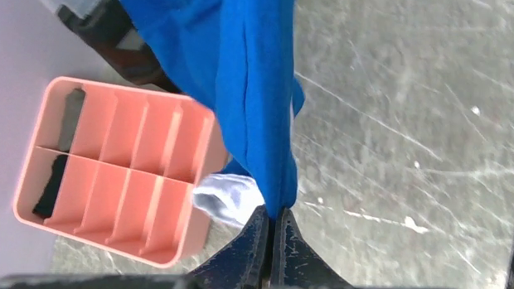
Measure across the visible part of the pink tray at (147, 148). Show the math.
Actual size ~ 23.7 cm
Edges: (102, 248), (145, 91)
Size in the image = sqrt((145 - 102)**2 + (248 - 91)**2) = 163 px
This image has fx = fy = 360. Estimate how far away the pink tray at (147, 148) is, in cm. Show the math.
Distance = focal length * actual size / size in the image = 360 * 23.7 / 163 = 52.3 cm
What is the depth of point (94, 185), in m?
0.549
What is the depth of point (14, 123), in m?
0.533
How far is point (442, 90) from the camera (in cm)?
49.7
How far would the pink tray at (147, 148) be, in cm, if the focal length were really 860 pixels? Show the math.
Distance = focal length * actual size / size in the image = 860 * 23.7 / 163 = 125.0 cm
